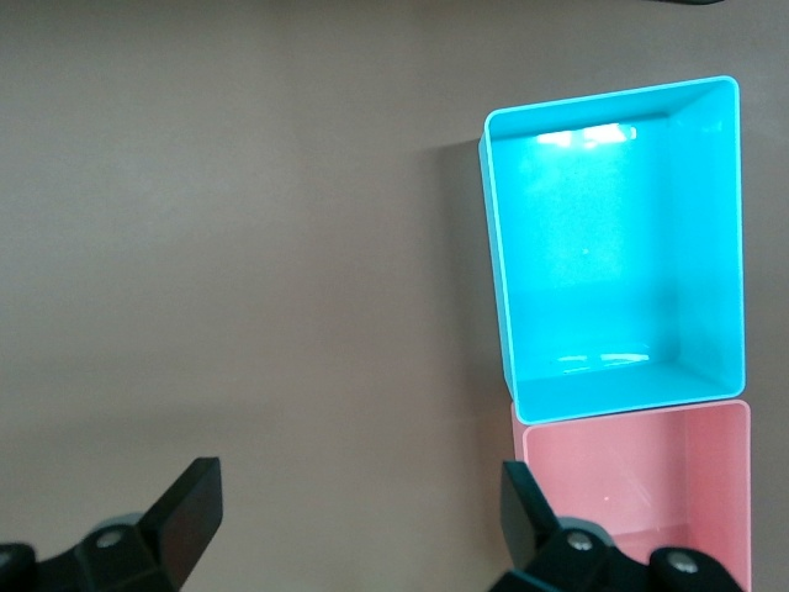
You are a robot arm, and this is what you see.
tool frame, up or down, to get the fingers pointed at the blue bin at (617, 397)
Down.
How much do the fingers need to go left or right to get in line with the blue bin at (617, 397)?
Right 24.7 cm.
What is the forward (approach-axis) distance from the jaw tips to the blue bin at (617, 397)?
Approximately 33.1 cm.
